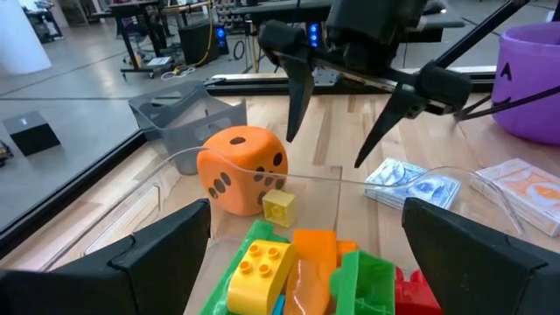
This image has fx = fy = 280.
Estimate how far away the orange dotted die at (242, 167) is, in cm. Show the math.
Physical size ≈ 9.0 cm
Opposite edges: (209, 138), (268, 190)
Apparent size = sqrt((268 - 209)^2 + (190 - 138)^2) = 79 px
Distance = focal length * physical size / apparent size = 280 * 9.0 / 79 = 31.9 cm
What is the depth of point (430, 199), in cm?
30.3
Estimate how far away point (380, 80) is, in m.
0.255
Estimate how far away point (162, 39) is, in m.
4.307
